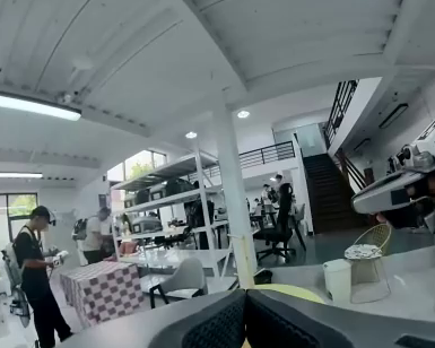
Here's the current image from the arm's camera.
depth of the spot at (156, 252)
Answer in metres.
Maybe 2.749 m.
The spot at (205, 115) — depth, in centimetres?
Somewhere near 280.4 cm.
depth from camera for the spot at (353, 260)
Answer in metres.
1.249 m from the camera.
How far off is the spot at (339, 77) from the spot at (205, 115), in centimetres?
Around 204.5 cm, point to point.
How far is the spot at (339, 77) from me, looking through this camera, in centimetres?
That's 184.0 cm.
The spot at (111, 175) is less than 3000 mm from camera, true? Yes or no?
No.
